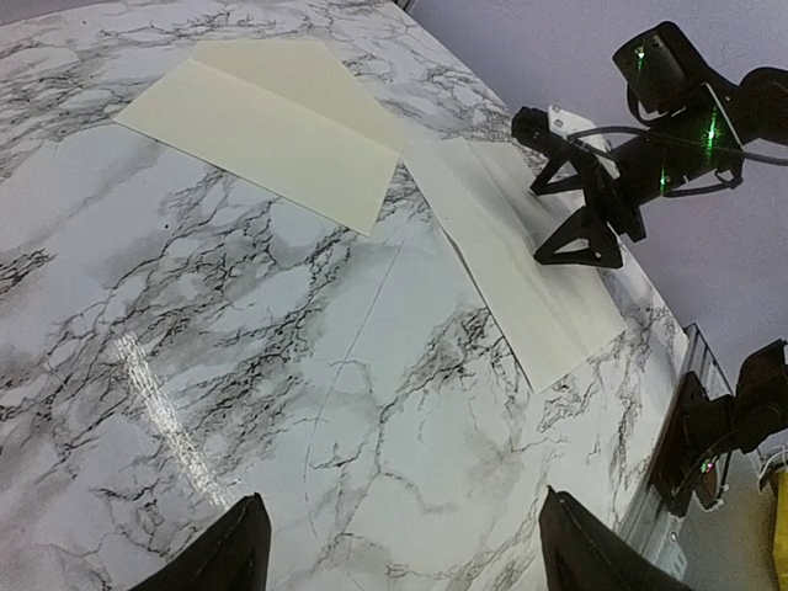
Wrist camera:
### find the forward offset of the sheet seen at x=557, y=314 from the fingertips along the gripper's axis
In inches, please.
About 10.1in

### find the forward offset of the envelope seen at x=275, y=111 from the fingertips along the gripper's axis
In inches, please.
About 11.4in

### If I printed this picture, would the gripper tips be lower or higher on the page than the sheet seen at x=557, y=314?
Lower

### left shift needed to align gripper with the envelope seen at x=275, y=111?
Yep

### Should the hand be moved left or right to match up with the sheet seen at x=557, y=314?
Right

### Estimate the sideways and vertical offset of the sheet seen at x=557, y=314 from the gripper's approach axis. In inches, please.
Right: 5.4in, down: 2.7in

